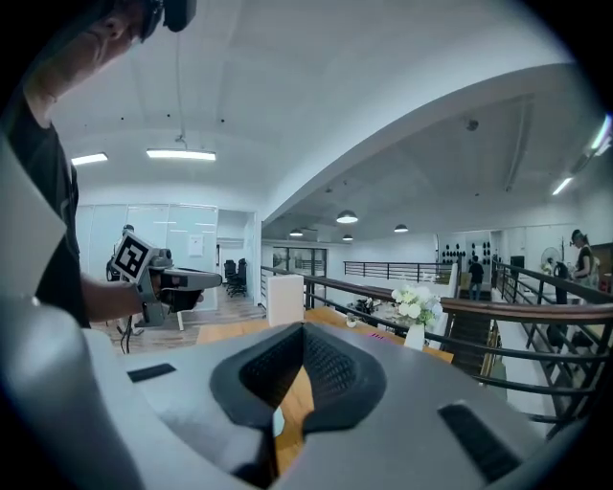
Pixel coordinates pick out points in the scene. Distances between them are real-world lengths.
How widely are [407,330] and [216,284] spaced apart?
1.04 m

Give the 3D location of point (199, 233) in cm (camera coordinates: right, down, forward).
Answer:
(-228.3, -38.3, 269.6)

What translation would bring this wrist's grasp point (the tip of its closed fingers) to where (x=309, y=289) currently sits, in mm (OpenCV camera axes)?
(53, 406, 1616)

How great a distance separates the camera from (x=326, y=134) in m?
1.33

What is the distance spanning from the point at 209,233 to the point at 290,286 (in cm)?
282.3

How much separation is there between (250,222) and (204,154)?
85.21 inches

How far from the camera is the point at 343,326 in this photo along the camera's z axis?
0.86 meters

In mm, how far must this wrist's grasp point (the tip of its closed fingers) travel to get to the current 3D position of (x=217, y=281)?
207

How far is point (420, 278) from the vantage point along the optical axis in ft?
15.18

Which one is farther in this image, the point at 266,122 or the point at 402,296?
the point at 266,122

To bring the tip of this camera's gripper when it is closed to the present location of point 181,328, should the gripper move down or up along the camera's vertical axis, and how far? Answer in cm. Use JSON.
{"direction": "down", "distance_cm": 119.5}

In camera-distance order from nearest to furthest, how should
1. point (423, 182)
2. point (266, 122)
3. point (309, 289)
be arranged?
point (309, 289) < point (266, 122) < point (423, 182)

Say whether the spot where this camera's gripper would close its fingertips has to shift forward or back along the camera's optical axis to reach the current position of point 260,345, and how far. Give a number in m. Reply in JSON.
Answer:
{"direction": "back", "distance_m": 0.035}

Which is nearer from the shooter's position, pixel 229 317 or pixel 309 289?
pixel 309 289

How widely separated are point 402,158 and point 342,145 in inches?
95.81

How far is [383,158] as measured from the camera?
101.07 inches

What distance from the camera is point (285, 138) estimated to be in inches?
92.53

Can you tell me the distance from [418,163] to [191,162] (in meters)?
4.93

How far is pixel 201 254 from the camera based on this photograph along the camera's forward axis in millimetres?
2711

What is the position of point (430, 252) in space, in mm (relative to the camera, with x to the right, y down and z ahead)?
(4314, 13, 4118)

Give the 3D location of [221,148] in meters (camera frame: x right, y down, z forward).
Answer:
(-1.818, -2.226, 2.477)

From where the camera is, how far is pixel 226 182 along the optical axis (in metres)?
2.93

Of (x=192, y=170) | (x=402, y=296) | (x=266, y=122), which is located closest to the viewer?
(x=402, y=296)

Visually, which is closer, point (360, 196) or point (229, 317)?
point (229, 317)

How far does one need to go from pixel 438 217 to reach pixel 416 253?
146.8 cm

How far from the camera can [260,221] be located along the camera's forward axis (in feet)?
11.09

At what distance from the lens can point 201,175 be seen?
102.70 inches
